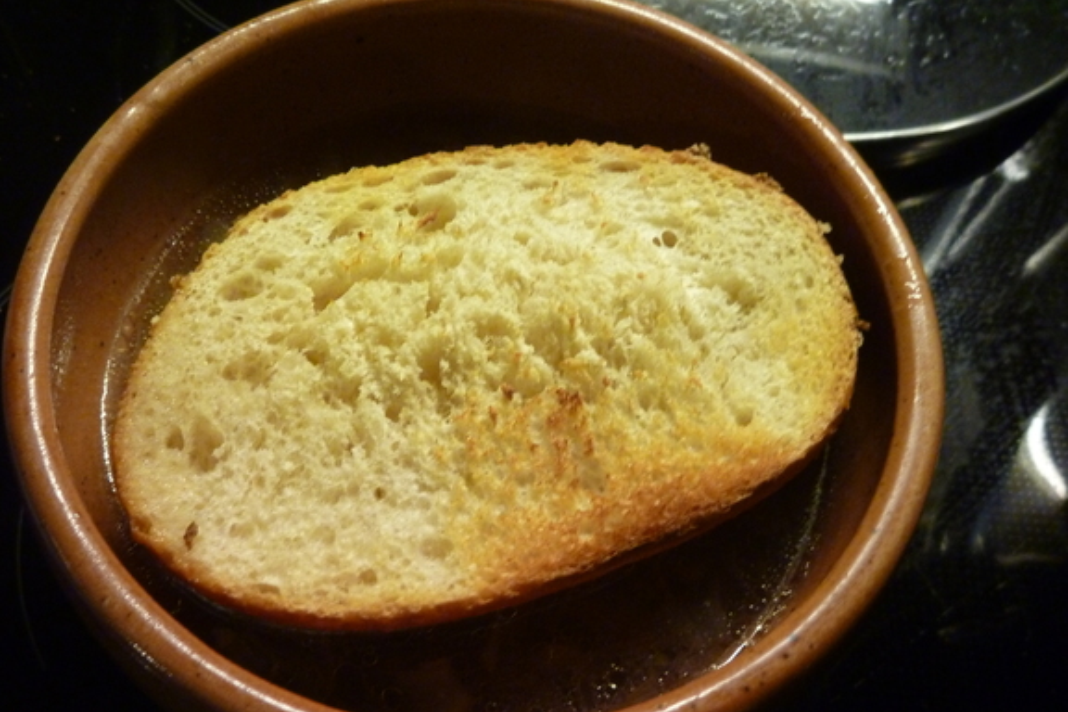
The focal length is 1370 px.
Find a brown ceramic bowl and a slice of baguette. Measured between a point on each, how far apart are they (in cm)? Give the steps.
Brown ceramic bowl: pixel (547, 653), depth ~ 23.4 cm
Slice of baguette: pixel (481, 382), depth ~ 24.2 cm
Gap in the image plane ~ 4.7 cm
Depth gap = 24.2 - 23.4 = 0.8 cm
Distance = sqrt(gap in the image plane**2 + depth gap**2) = sqrt(4.7**2 + 0.8**2) = 4.8 cm
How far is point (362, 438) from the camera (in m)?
0.241
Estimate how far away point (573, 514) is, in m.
0.230
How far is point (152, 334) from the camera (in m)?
0.254
